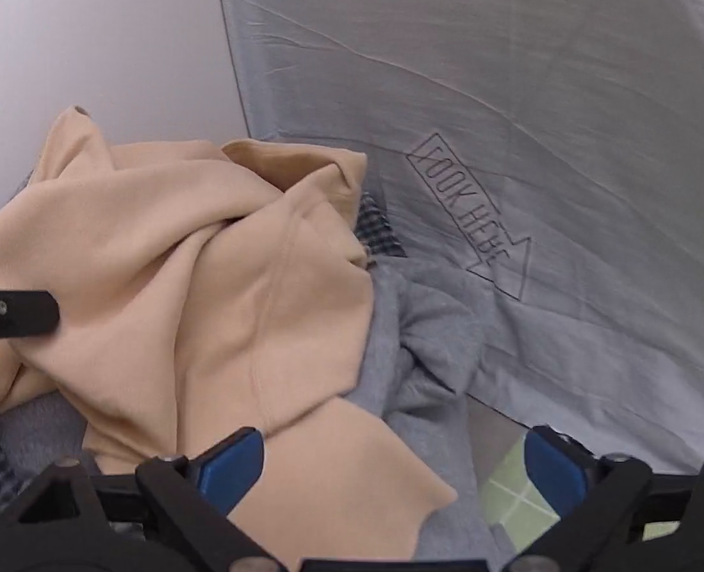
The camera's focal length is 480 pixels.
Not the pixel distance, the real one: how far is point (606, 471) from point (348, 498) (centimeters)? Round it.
roughly 13 centimeters
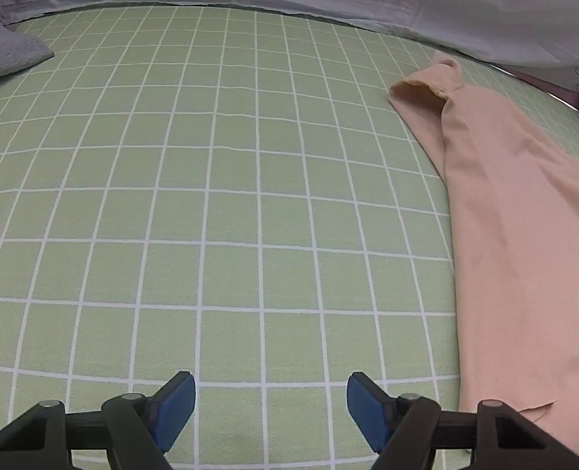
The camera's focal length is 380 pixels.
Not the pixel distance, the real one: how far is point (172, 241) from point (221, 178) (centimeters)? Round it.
roughly 7 centimeters
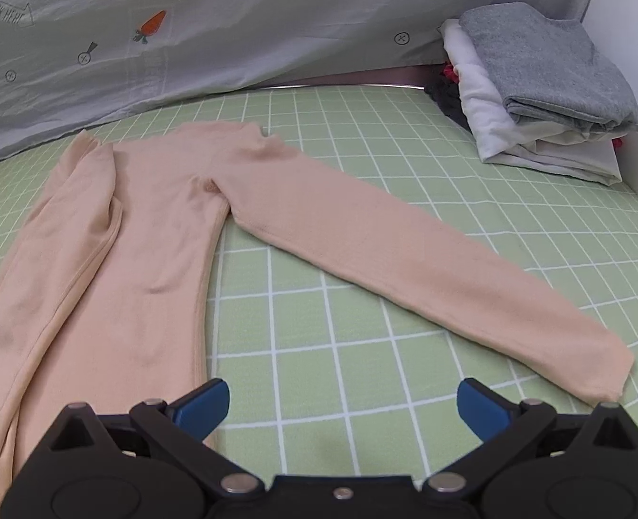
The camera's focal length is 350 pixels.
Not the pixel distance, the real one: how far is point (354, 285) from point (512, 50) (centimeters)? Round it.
roughly 40 centimeters
